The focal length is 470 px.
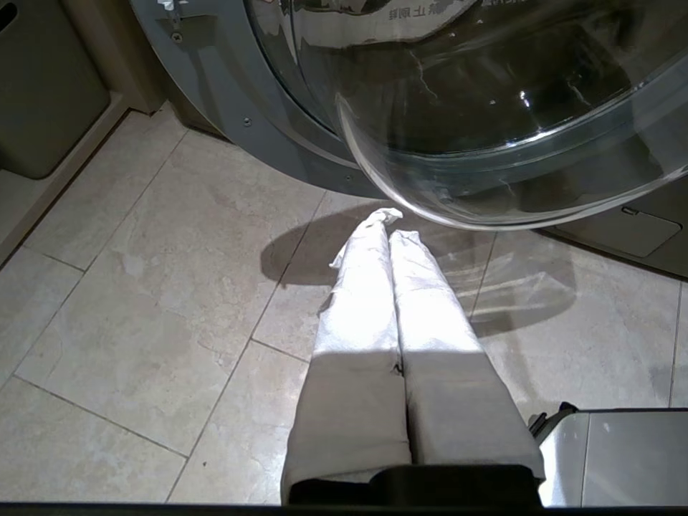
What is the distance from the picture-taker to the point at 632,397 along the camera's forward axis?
0.736 m

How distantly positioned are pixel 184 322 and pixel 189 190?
29.5 centimetres

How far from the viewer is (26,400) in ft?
2.570

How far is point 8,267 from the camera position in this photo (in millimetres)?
914

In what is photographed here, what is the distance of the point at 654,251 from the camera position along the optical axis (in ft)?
2.599

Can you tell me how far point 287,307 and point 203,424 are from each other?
0.790 feet

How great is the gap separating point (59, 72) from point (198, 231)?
410mm

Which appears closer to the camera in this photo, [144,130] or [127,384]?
[127,384]

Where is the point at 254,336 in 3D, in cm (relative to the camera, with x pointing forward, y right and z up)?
(81.6, -15.7, -13.9)

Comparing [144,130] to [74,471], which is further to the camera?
[144,130]

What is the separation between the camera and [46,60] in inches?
34.16

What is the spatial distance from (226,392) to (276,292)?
0.194m

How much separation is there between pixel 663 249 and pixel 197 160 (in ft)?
3.006

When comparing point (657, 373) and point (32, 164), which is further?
point (32, 164)

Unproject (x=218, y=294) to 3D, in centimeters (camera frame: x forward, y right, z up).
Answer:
(85.8, -23.3, -6.8)

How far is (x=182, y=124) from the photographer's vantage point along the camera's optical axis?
1.062m

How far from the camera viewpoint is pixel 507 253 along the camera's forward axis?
864mm

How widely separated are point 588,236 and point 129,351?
0.855 meters

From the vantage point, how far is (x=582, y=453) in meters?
0.472

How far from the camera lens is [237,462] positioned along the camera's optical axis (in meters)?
0.720

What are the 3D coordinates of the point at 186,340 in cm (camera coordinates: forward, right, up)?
(82.5, -28.1, -14.7)
